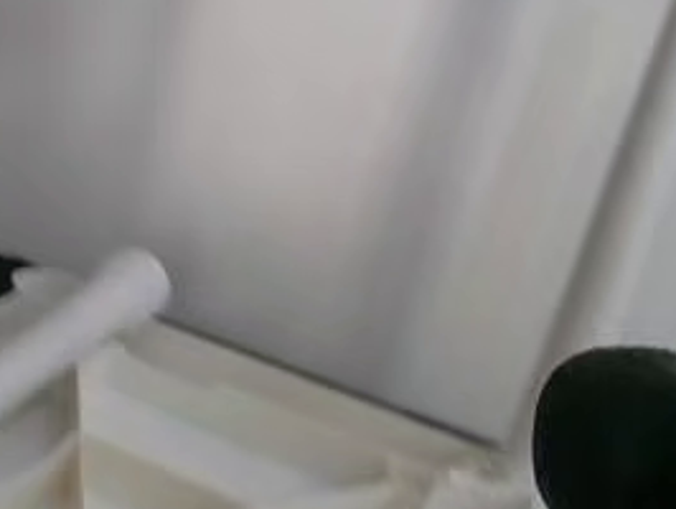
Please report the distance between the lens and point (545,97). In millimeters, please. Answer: 640mm
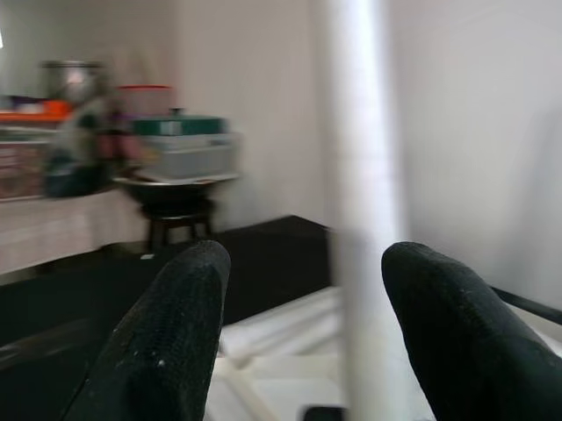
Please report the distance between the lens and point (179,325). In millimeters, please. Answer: 64mm
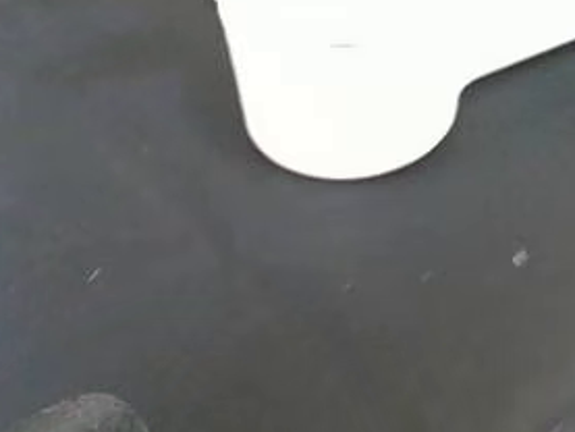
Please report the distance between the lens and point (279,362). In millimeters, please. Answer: 191mm
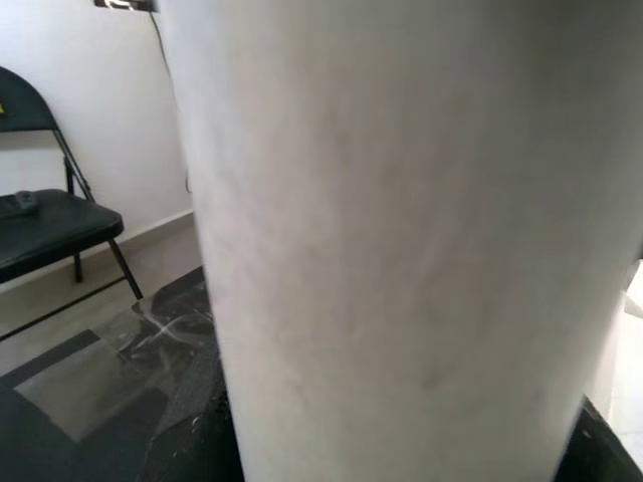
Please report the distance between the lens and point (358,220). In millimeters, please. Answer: 47mm
